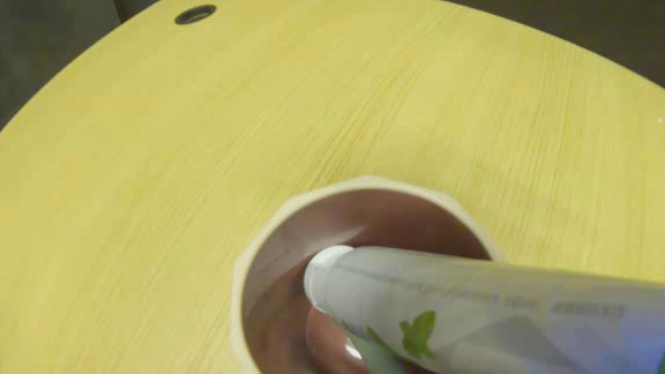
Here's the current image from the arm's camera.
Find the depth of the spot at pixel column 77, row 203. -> 246 mm.
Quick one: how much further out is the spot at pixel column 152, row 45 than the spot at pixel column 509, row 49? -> 48 mm.
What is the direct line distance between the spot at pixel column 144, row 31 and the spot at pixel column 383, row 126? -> 354 mm.
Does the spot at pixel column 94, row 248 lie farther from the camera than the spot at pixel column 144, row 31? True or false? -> False.
